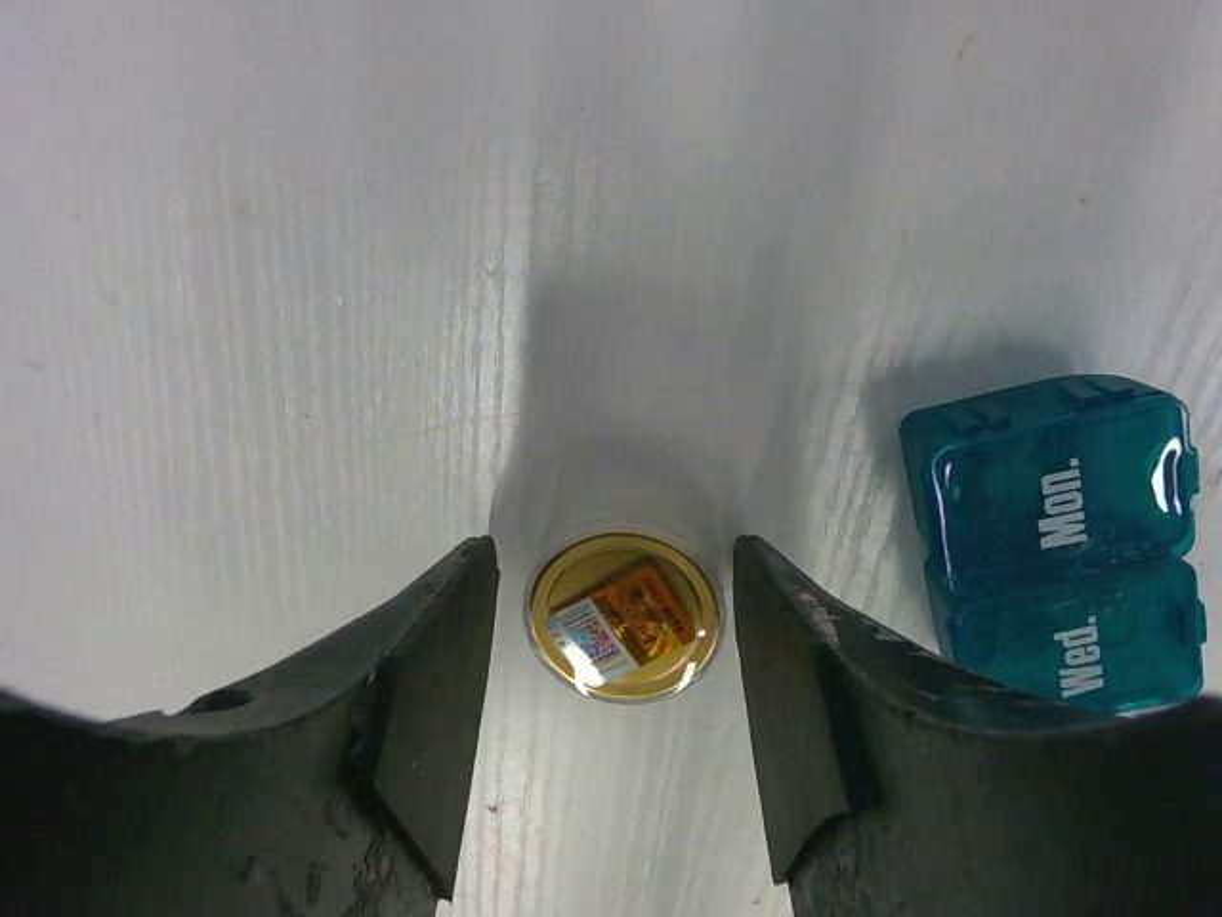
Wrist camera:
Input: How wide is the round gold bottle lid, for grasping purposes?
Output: 3.6 cm
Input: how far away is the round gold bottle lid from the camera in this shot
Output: 14.0 cm
